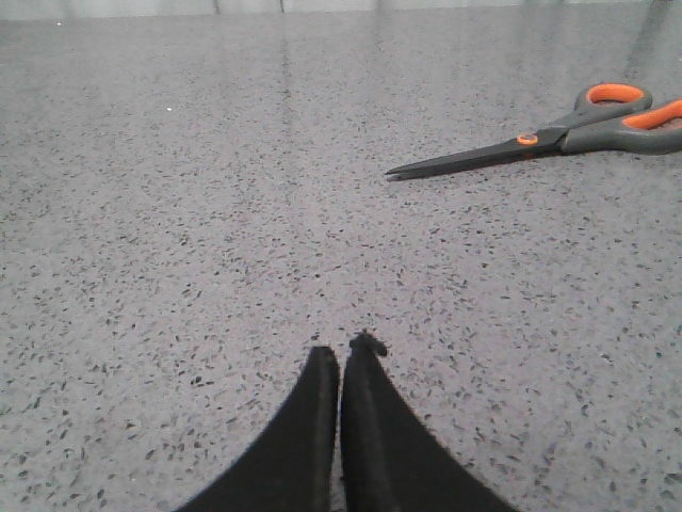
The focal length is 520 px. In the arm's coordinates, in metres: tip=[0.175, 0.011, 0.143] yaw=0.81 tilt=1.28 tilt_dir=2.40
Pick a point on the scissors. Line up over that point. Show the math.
Scissors: at (612, 117)
Going straight down, the gripper lands at: (345, 482)
Error right in the image: about 0.155 m
Error up in the image: about 0.210 m
Image right, in the arm's axes = (cos(yaw), sin(yaw)) = (cos(0.81), sin(0.81)) = (0.689, 0.724)
Image up, in the arm's axes = (-sin(yaw), cos(yaw)) = (-0.724, 0.689)
Move = error right * image right + error up * image up = 0.155 * (0.689, 0.724) + 0.210 * (-0.724, 0.689) = (-0.045, 0.257) m
New position = tip + move = (0.175, 0.011) + (-0.045, 0.257) = (0.130, 0.268) m
Length of the move = sqrt((-0.045)^2 + 0.257^2) = 0.261 m
Lined up before moving (within 0.02 m)? 0.261 >= 0.02, so no
